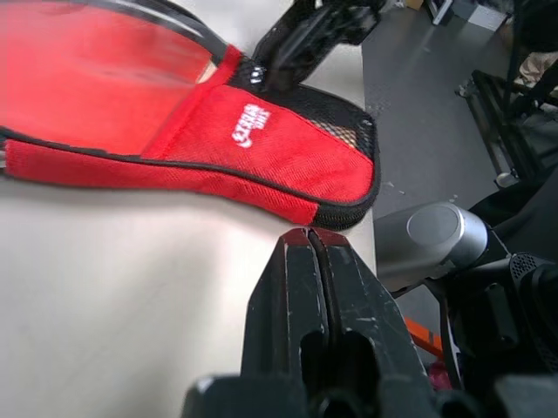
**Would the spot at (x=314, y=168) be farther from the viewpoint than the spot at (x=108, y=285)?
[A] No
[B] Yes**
[B] Yes

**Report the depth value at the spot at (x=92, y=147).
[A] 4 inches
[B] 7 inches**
[B] 7 inches

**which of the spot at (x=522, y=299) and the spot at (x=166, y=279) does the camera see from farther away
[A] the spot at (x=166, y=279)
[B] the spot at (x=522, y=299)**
[B] the spot at (x=522, y=299)

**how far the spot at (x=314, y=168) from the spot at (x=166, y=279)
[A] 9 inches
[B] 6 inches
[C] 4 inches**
[C] 4 inches

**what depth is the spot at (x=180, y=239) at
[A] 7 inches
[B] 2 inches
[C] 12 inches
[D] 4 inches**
[A] 7 inches

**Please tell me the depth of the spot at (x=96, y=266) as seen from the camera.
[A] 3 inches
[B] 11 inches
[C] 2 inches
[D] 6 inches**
[D] 6 inches

